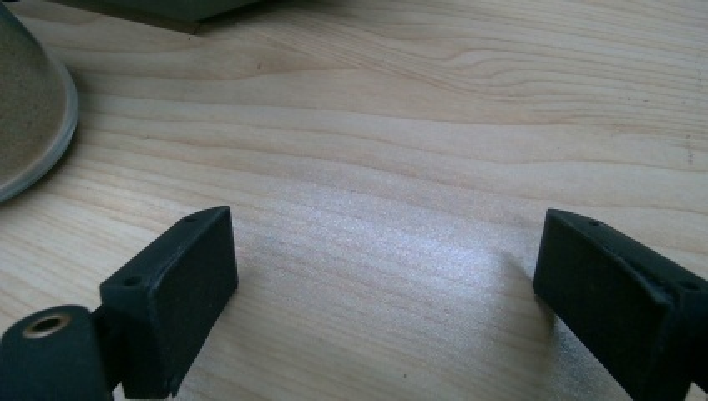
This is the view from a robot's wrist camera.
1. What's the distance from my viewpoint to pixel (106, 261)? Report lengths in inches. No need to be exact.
6 inches
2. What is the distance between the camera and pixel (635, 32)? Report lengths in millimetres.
201 millimetres
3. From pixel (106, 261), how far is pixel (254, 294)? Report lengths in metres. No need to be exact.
0.06 metres
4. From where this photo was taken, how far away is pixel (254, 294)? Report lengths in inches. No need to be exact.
5 inches
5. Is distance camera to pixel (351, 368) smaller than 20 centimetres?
yes
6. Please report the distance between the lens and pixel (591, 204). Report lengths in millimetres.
152 millimetres
